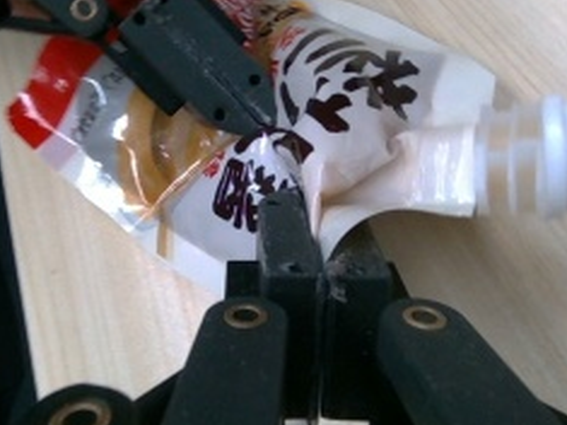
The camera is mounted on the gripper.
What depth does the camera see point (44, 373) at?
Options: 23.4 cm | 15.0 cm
15.0 cm
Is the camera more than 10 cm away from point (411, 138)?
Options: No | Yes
No
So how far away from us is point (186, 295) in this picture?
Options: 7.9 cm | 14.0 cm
14.0 cm
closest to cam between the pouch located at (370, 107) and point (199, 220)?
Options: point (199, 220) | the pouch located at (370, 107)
the pouch located at (370, 107)
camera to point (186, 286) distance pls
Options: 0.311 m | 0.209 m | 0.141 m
0.141 m
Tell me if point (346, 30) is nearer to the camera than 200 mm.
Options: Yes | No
Yes
